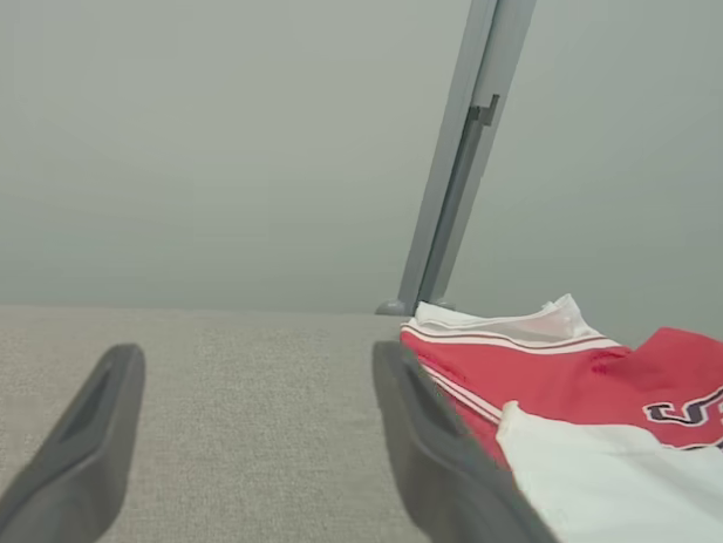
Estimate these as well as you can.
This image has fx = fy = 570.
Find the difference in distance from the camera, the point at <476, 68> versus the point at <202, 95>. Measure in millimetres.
90 mm.
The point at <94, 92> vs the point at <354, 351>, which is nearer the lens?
The point at <354, 351>.
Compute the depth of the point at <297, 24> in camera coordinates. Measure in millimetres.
581 mm.
